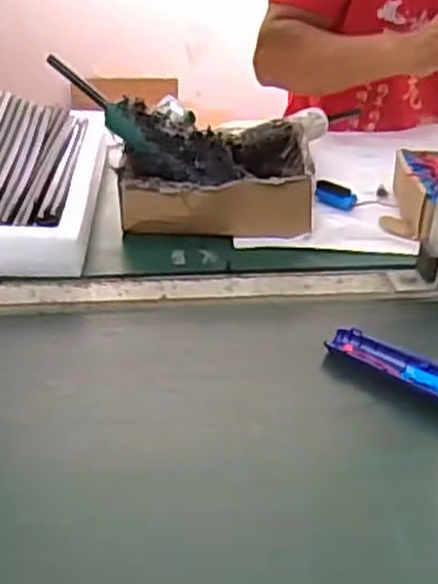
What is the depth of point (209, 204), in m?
0.826
